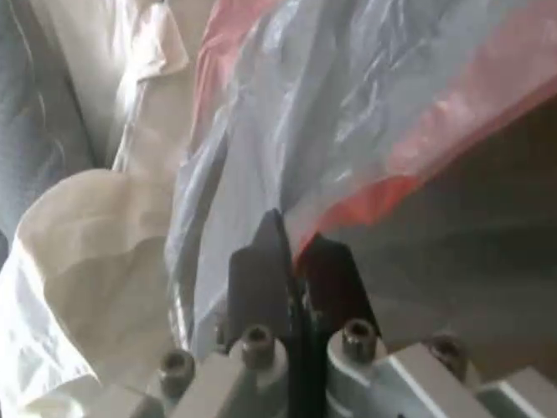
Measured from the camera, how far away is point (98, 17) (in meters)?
0.673

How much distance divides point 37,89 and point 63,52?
0.085m

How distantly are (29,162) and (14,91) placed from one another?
0.086m

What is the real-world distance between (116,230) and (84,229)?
37 millimetres

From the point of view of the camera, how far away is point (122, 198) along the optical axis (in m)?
0.480

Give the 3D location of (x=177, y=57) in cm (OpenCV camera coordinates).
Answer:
(-16.2, -18.2, 64.6)

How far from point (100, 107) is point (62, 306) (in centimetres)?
38.6

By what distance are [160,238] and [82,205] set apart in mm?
93

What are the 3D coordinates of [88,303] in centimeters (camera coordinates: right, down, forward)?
(-21.2, 7.9, 43.3)

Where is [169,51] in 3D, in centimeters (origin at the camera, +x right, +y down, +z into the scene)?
(-17.4, -18.7, 64.0)

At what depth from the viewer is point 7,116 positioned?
597 mm

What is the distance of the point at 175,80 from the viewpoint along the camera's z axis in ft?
2.127

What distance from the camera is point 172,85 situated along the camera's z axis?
646 mm

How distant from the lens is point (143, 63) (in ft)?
2.085

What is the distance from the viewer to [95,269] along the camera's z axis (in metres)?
0.434

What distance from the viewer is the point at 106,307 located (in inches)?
18.05

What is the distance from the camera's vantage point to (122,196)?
481mm

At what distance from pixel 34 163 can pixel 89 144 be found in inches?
4.55
